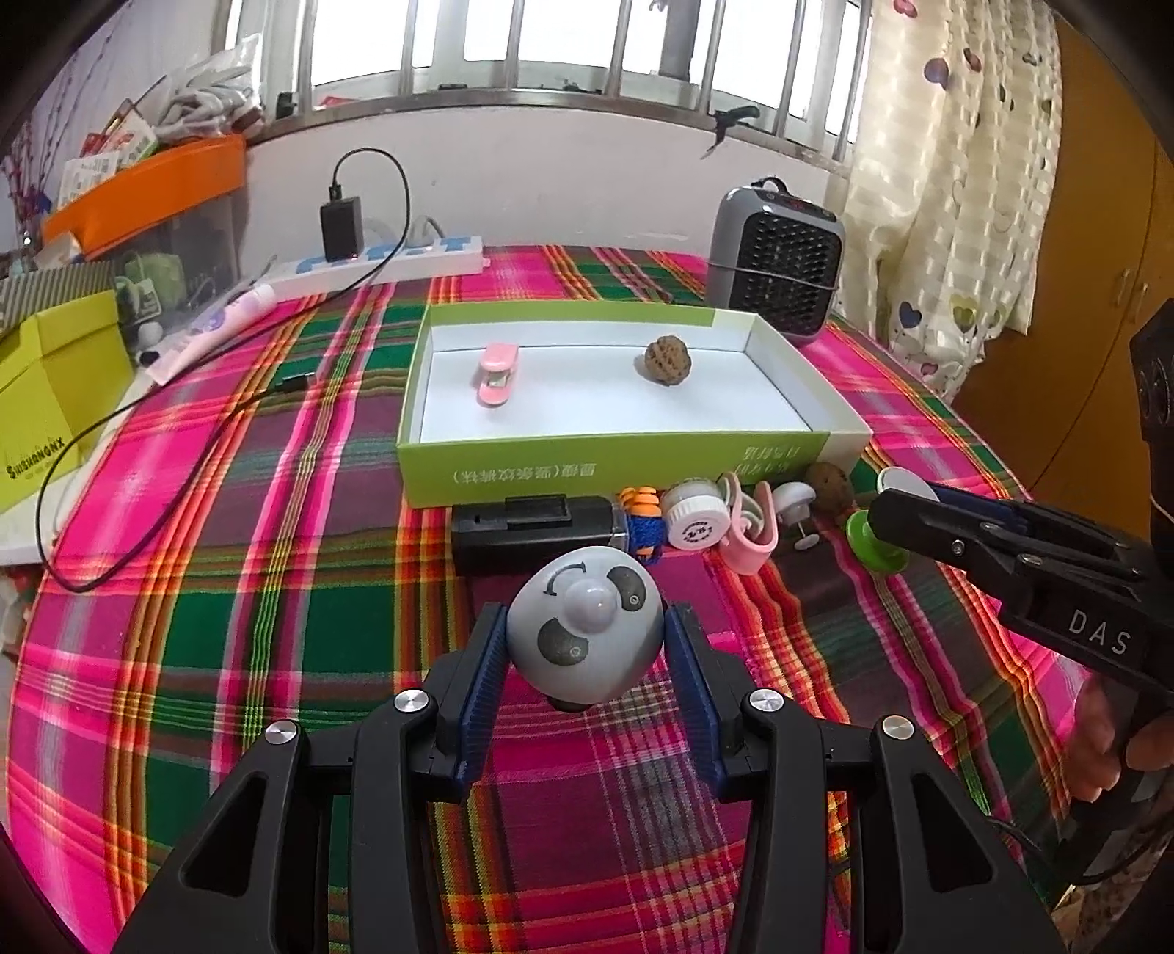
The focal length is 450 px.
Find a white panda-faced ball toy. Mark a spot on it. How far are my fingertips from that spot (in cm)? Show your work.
Where the fingertips would meet: at (586, 616), depth ≈ 13.1 cm
White panda-faced ball toy: at (585, 627), depth ≈ 10.8 cm
Ahead = object depth - fingertip depth = 10.8 - 13.1 = -2.3 cm
Right of the fingertips ≈ 0.0 cm
Down from the fingertips ≈ -0.3 cm
Distance = √(ahead² + right² + down²) = √((-2.3)² + 0.0² + (-0.3)²) = 2.3 cm
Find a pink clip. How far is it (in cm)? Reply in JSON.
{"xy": [499, 359], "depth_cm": 23.2}
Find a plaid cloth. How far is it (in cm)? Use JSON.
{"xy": [295, 591], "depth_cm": 15.1}
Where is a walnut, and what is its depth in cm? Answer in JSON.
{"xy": [666, 359], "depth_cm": 25.9}
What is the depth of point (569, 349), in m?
0.293
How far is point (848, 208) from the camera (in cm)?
53.2
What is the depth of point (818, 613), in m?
0.169
